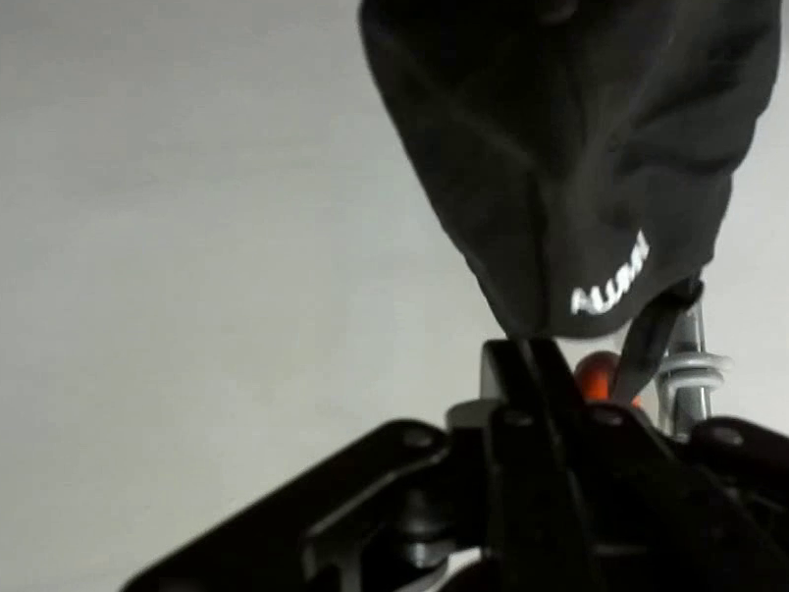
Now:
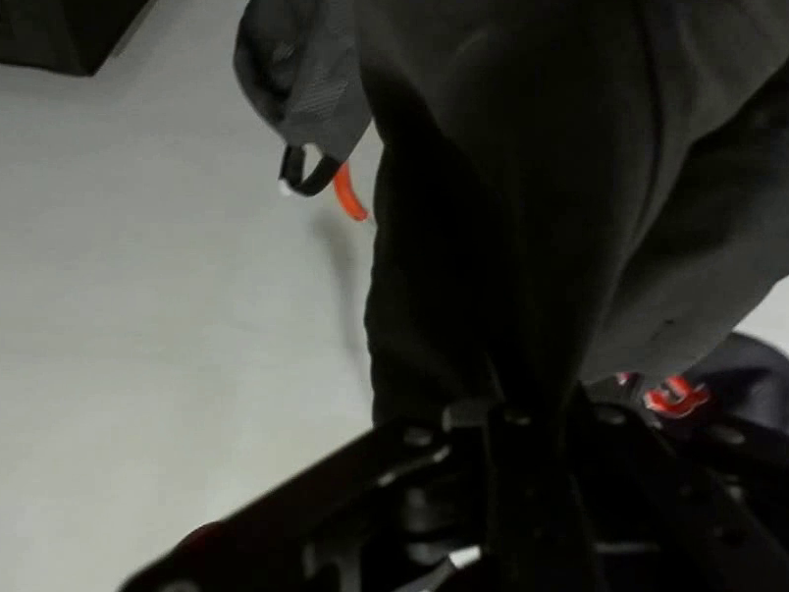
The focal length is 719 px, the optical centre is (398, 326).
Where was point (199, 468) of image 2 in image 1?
[365, 280]
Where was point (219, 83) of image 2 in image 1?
out of view
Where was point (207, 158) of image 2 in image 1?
out of view
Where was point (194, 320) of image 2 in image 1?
[308, 111]
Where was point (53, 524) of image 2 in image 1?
[226, 365]
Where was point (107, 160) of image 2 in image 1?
out of view
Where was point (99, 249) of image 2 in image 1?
[170, 45]
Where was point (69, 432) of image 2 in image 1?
[208, 264]
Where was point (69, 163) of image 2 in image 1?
out of view
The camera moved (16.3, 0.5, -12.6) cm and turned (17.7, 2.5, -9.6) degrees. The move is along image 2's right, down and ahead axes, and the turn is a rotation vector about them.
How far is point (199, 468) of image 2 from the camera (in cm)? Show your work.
Match in image 1: (365, 280)
Lens distortion: small
Without the rotation = (365, 280) rotated by (-17.7, -2.5, 9.6) degrees = (321, 497)
Disparity in x = 321 − 199 = 122 px
Pixels from centre = 321 − 398 = -77 px
Depth = (focal length × move right − pixels from centre × move ahead) / disparity = (719 × 16.3 − (-77) × (-12.6)) / 122 = (11719.7 − 970.2) / 122 = 10749.5 / 122 = 88.1 cm
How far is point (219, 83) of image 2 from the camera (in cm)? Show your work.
Match in image 1: out of view, so can't triangulate
Depth by eye ≈ 131.2 cm
